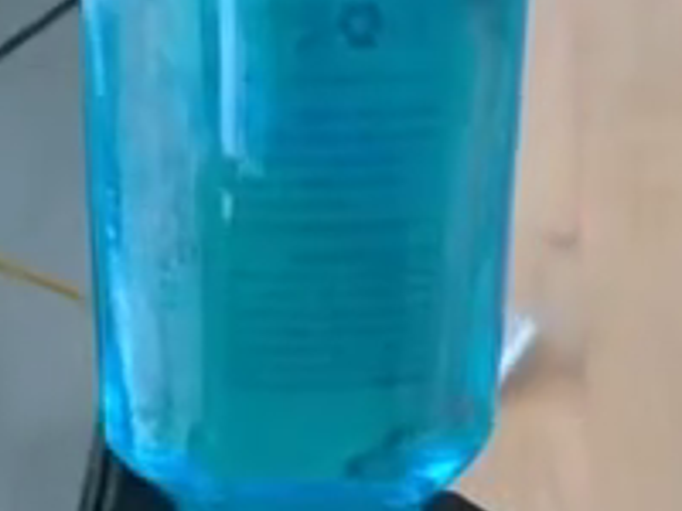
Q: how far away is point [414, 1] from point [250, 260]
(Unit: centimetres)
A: 2.1 centimetres
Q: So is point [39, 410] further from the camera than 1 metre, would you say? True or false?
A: true
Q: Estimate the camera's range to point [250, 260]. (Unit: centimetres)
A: 8.2 centimetres
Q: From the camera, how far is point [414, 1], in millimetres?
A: 78 millimetres
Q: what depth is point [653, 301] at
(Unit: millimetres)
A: 361 millimetres
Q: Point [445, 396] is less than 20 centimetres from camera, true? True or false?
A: true
